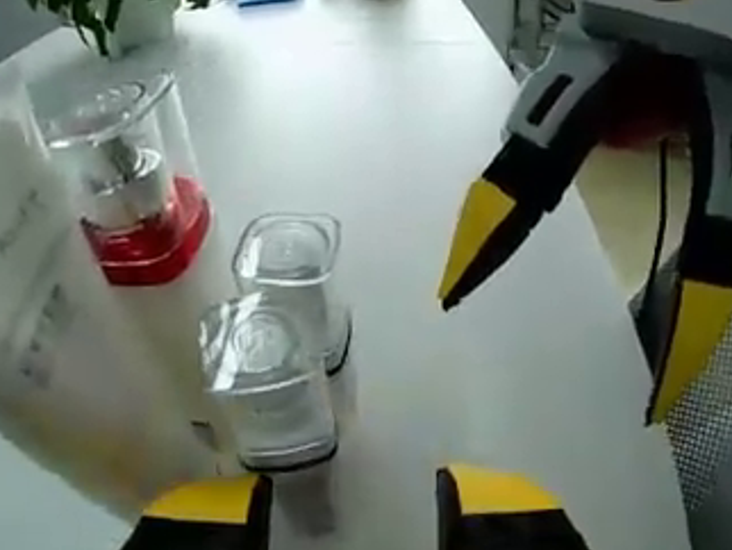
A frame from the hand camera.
Is the camera more than 100 centimetres away from the surface at column 212, row 64?
No
what is distance of the surface at column 342, row 217 to the camera
Answer in centimetres. Roughly is fine.
34 centimetres
The tube at column 10, row 289 — depth? Answer in centimetres. Roughly is fine.
7 centimetres
From the camera, how far is the surface at column 678, row 462? Answer in centimetres. Roughly is fine.
20 centimetres
Which is nearer in depth, the surface at column 219, row 46 or the surface at column 94, row 294?
The surface at column 94, row 294
What's the straight distance from the surface at column 219, row 46 over to the tube at column 10, row 289? Answer in centimetres. Roughly is fine.
74 centimetres
how far between the surface at column 162, row 460 and the surface at column 94, row 294
Answer in centimetres. Roughly is fine.
5 centimetres
